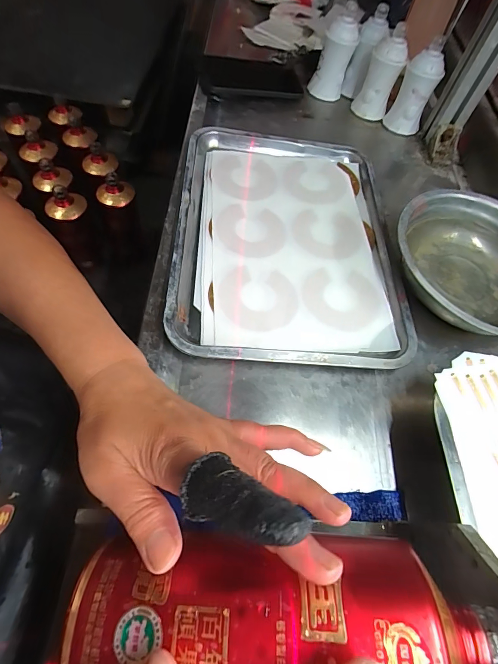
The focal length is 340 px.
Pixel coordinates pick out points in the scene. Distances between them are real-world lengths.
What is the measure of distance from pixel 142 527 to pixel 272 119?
58.5cm

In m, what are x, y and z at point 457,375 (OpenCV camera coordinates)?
(0.180, 0.038, 0.298)

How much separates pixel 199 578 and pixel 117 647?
0.042 m

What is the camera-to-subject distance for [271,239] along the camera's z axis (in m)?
0.414

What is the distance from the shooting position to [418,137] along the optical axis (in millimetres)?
574

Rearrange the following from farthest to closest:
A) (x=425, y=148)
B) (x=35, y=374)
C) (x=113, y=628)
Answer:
(x=425, y=148), (x=35, y=374), (x=113, y=628)

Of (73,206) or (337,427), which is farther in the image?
(73,206)

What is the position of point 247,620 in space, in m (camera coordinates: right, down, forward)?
(-0.001, 0.123, 0.147)

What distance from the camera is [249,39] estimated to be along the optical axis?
695 millimetres

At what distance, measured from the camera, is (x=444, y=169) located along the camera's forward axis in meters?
0.551

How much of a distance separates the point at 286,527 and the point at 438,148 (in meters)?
0.647

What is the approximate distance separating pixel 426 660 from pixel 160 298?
31.2 centimetres

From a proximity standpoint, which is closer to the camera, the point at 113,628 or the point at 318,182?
the point at 113,628

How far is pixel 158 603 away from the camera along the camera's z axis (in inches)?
6.17

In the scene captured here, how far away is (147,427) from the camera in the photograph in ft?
0.615

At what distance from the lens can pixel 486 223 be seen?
1.404 ft

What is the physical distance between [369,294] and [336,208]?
131 mm

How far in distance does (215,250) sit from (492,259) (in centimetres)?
34.4

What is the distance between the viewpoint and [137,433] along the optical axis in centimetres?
18.5

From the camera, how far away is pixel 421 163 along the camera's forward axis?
0.553 metres

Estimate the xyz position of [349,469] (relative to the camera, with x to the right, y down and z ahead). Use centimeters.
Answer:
(8.8, 12.1, 30.3)

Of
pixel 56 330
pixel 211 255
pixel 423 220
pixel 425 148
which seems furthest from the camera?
pixel 425 148

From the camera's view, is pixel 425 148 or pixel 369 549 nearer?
pixel 369 549
